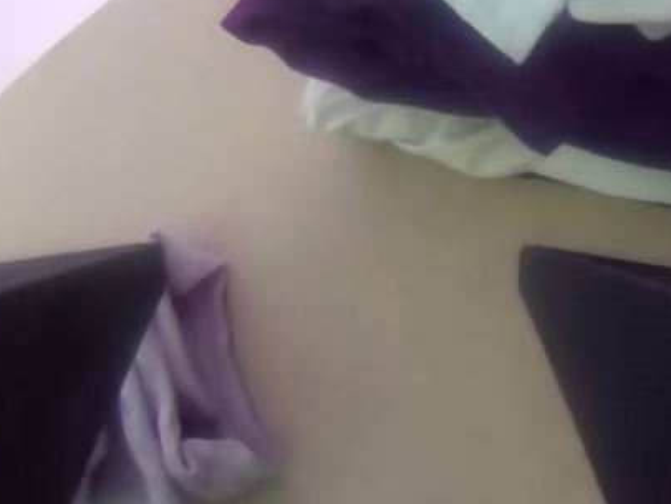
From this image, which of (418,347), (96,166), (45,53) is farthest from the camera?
(45,53)

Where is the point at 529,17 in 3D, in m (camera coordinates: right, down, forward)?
(0.055, -0.064, 0.143)

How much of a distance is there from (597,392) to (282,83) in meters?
0.307

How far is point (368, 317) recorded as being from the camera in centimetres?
30.3

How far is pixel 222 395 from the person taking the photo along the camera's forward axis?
0.325 m

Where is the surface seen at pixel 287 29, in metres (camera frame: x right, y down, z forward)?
(-0.020, -0.091, 0.222)

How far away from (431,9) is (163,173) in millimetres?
272

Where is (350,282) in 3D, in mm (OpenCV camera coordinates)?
(8, 17, 310)

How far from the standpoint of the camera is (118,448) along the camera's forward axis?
326 mm

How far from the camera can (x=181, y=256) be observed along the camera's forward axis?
1.111 ft

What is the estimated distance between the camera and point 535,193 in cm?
27.0

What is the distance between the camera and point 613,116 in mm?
163

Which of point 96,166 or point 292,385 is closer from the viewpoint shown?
point 292,385

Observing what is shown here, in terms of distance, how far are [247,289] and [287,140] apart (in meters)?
0.094

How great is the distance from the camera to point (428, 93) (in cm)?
21.8

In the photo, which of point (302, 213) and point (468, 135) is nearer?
point (468, 135)

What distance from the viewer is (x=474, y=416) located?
0.885ft

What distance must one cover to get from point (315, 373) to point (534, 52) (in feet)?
0.706

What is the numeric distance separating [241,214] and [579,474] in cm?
24.3

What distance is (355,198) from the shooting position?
0.316 m

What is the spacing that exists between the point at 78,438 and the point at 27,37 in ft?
2.204

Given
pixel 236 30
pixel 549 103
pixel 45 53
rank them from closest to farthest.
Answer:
pixel 549 103 → pixel 236 30 → pixel 45 53
